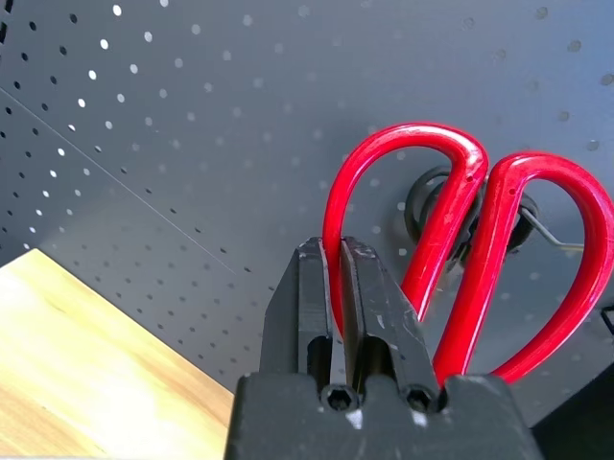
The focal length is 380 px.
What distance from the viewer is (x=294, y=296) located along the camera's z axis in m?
0.090

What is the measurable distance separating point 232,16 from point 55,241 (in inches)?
10.07

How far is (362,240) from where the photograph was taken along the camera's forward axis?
0.265 metres

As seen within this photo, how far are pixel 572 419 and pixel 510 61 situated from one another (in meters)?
0.203

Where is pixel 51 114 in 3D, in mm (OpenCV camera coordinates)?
(-188, -85, 279)

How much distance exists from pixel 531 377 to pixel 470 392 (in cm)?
27.9

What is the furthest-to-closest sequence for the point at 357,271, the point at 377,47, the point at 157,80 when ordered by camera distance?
the point at 157,80, the point at 377,47, the point at 357,271

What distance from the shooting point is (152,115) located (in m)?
0.260

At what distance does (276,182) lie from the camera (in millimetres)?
261

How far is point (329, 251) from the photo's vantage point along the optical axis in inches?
4.57

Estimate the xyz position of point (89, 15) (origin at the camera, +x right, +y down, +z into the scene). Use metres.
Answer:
(-0.137, -0.136, 0.240)

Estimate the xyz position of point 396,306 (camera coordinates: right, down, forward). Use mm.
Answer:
(20, 17, 83)

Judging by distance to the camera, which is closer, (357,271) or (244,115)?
(357,271)

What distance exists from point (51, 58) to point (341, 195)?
0.854 feet

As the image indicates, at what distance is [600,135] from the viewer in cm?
20.3

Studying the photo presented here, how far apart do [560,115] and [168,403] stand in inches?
14.24

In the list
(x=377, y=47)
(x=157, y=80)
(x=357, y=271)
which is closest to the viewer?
(x=357, y=271)

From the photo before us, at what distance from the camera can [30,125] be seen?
0.288m

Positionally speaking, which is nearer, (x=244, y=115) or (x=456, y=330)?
(x=456, y=330)

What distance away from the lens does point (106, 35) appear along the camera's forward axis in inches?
9.59

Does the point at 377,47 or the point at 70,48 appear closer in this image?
the point at 377,47

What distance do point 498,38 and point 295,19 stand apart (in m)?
0.109

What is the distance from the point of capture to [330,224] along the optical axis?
0.114 meters
